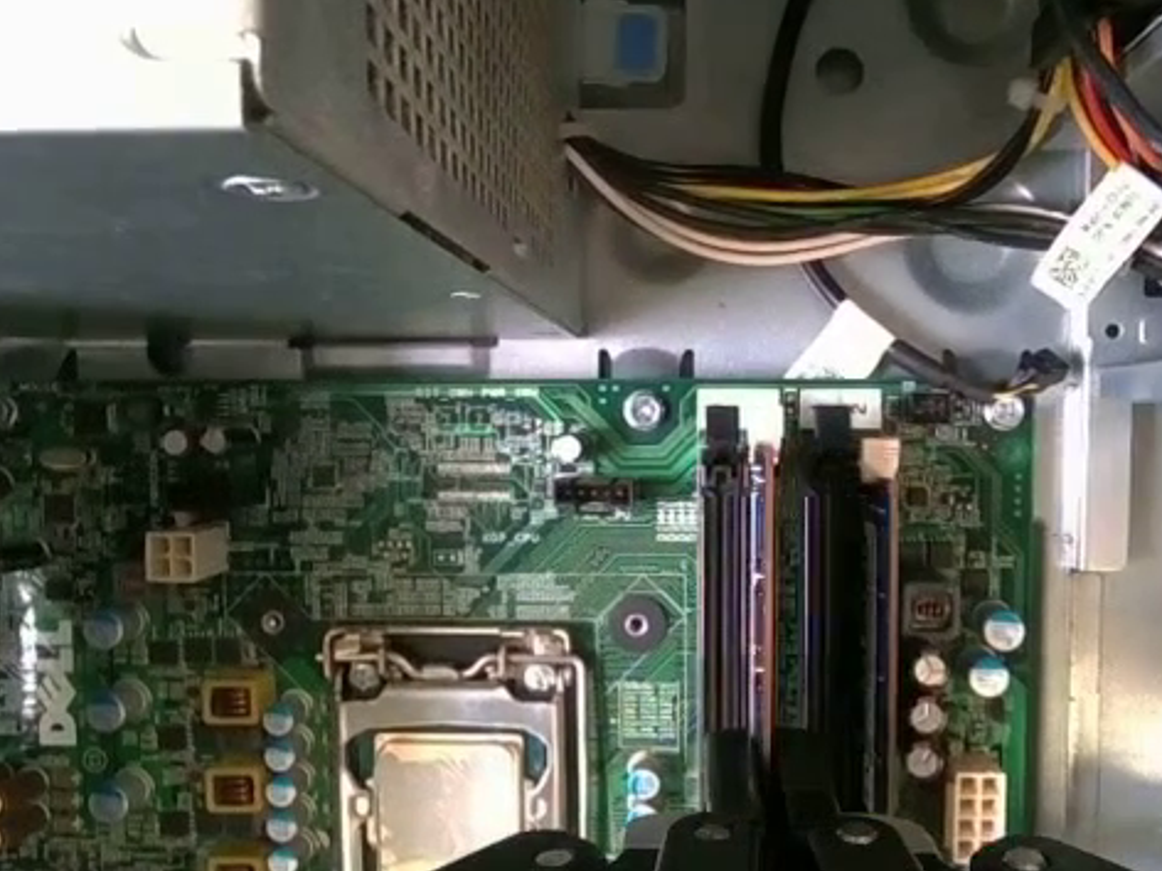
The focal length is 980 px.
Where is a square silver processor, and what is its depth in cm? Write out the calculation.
Pixel: (449, 788)
Endpoints: (375, 809), (523, 809)
Size in pixels = 523 - 375 = 148 px
Physical size ≈ 3.0 cm
Distance from the camera = focal length × physical size / size in pixels = 980 × 3.0 / 148 = 19.9 cm
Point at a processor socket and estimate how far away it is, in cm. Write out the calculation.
Pixel: (459, 717)
Endpoints: (340, 769), (587, 748)
Size in pixels = √((587 - 340)² + (769 - 748)²) = 248 px
Physical size ≈ 5.1 cm
Distance from the camera = focal length × physical size / size in pixels = 980 × 5.1 / 248 = 20.2 cm
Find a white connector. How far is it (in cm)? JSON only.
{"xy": [180, 554], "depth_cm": 18.9}
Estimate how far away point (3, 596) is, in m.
0.20
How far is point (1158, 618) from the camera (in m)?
0.21
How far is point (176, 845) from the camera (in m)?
0.20
